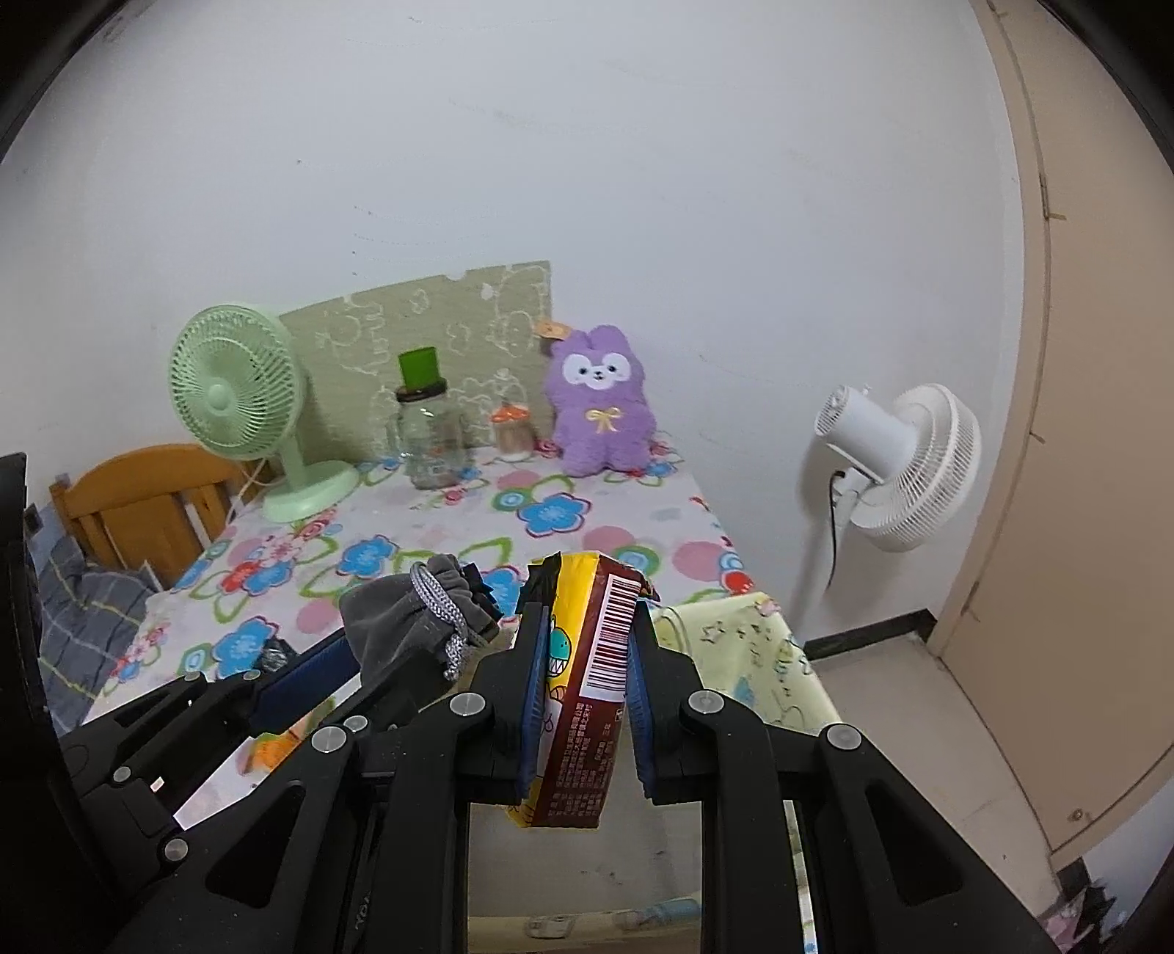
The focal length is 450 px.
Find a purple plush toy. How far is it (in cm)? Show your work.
Position in the image: (605, 425)
Edges: (555, 408), (643, 394)
Size in the image = √((643 − 555)² + (408 − 394)²) = 89 px
Physical size ≈ 12.1 cm
Distance from the camera = focal length × physical size ÷ size in the image = 450 × 12.1 ÷ 89 = 61.2 cm
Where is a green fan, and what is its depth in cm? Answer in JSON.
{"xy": [234, 376], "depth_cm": 40.8}
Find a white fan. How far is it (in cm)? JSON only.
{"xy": [915, 459], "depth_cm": 53.9}
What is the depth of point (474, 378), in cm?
67.0
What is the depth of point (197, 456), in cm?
63.0
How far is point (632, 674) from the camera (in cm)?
9.1
